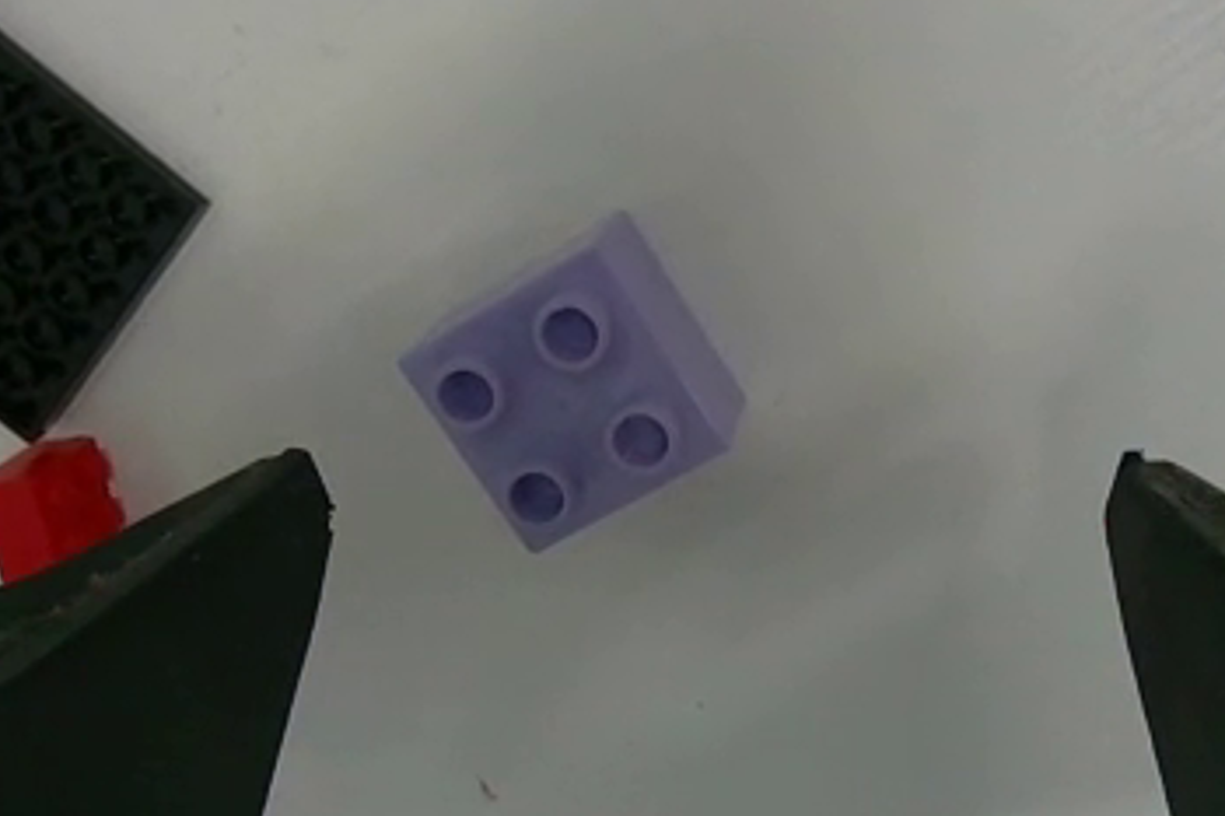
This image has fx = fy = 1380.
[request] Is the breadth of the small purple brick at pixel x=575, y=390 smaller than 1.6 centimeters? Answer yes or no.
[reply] no
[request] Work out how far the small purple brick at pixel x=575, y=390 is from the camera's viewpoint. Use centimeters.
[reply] 17.1 centimeters
